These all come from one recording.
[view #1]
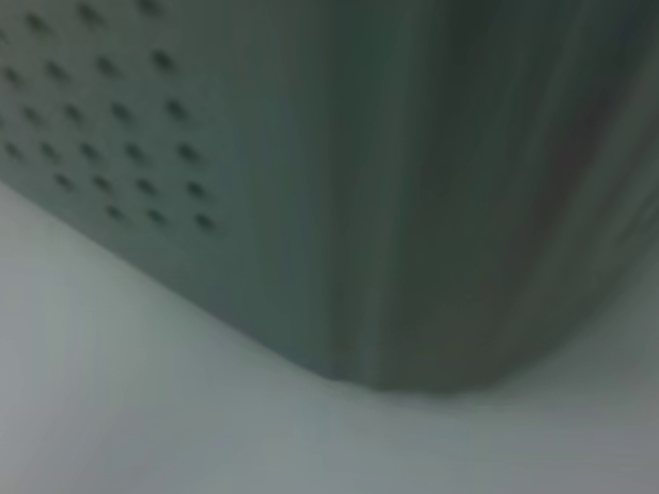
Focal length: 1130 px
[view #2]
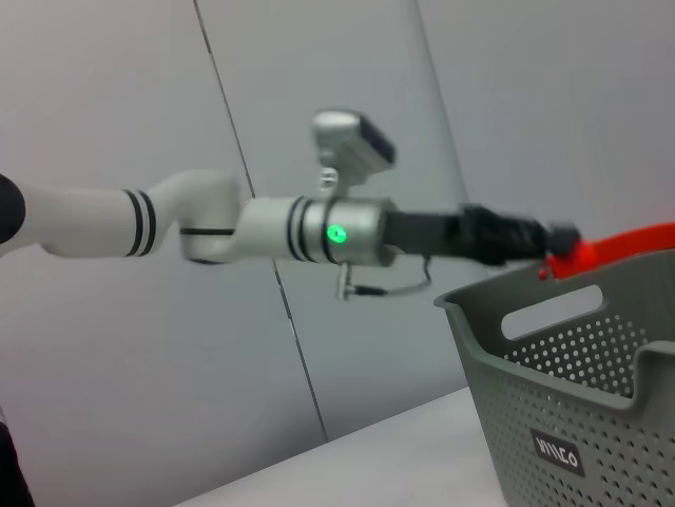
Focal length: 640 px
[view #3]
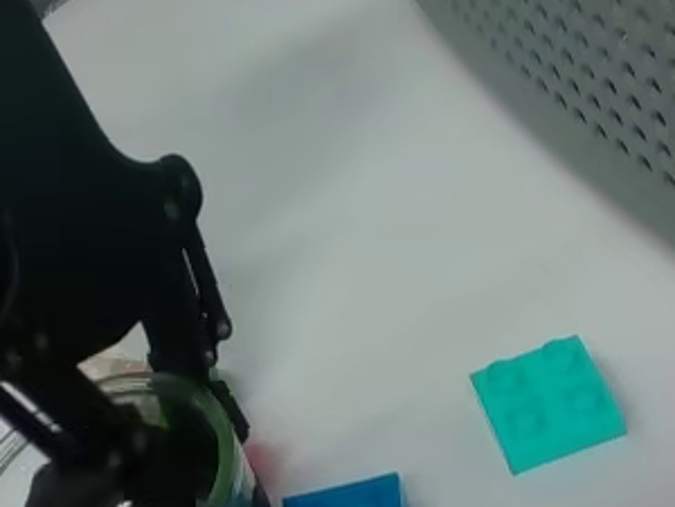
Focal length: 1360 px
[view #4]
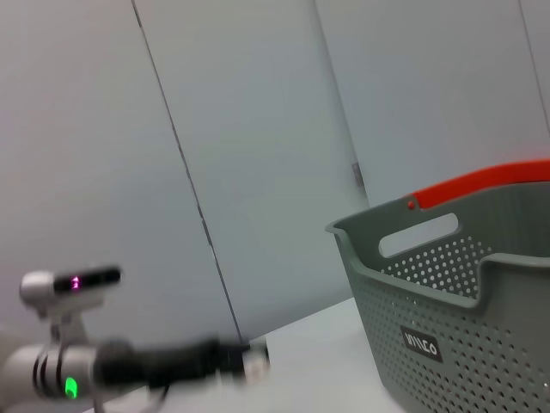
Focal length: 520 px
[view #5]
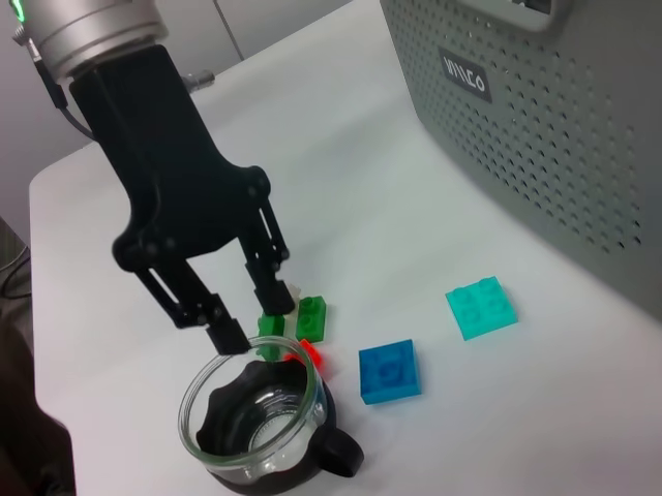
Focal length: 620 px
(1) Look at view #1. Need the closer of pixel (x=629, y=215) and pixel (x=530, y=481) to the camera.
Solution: Pixel (x=629, y=215)
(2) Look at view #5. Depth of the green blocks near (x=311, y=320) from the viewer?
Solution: 39.7 cm
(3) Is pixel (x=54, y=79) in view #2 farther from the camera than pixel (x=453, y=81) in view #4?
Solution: Yes
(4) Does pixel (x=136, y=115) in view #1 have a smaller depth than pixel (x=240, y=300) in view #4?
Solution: Yes
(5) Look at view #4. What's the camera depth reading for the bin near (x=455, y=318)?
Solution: 38.3 cm
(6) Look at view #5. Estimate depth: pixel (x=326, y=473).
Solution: 32.9 cm
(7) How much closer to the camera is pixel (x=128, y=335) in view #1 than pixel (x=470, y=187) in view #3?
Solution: 23.4 cm
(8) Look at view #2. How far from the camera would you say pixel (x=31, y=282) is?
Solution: 85.5 cm
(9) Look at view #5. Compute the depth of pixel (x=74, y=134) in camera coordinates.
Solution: 84.1 cm
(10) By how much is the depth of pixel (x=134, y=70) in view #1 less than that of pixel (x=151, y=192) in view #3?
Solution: 20.4 cm
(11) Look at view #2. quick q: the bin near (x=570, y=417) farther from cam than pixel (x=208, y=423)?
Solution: No
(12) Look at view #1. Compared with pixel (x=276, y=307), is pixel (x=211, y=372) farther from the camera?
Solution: Yes
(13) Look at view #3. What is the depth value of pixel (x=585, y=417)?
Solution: 35.9 cm
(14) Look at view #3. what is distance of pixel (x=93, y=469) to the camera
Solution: 34.6 cm
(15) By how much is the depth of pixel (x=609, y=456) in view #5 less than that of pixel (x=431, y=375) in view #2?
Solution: 66.3 cm
